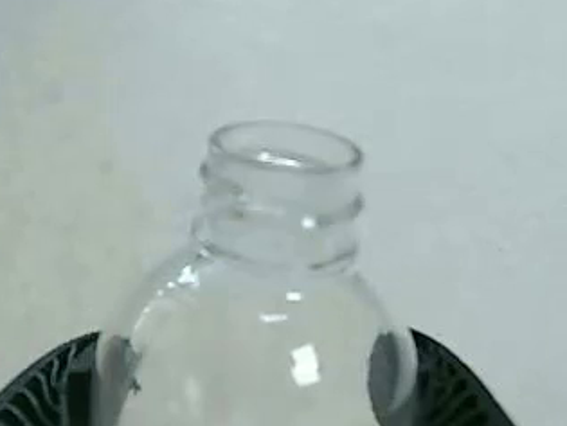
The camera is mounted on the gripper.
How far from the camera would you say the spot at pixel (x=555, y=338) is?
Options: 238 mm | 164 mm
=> 238 mm
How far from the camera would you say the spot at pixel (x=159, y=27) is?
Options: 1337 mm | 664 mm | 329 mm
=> 329 mm
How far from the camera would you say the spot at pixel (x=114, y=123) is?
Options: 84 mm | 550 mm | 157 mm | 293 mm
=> 293 mm
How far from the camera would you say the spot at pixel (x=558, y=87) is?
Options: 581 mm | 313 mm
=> 313 mm
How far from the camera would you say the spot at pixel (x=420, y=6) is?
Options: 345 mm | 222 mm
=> 345 mm
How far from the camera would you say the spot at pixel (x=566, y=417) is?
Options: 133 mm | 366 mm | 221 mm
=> 221 mm
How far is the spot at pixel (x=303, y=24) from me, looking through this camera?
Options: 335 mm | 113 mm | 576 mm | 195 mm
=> 335 mm
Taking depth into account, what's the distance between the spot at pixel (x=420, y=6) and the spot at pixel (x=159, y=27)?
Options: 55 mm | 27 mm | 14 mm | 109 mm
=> 109 mm
